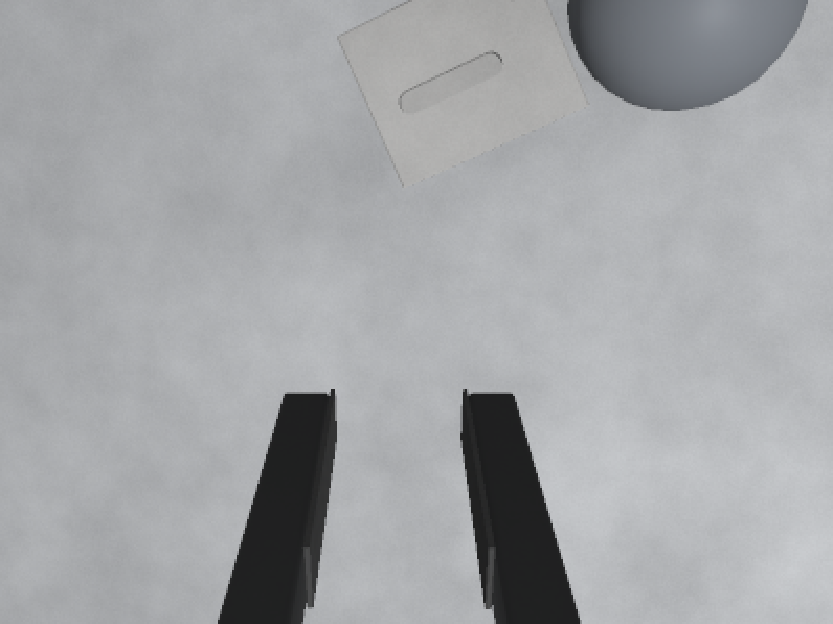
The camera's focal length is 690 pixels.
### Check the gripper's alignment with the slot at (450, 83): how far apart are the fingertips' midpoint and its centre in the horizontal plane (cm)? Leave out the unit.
7

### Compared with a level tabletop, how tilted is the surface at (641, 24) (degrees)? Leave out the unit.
38

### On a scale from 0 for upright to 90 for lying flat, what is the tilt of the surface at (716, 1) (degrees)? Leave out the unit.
78

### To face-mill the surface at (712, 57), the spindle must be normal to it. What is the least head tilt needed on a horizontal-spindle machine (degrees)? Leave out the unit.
51

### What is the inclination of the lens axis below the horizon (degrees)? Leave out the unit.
76

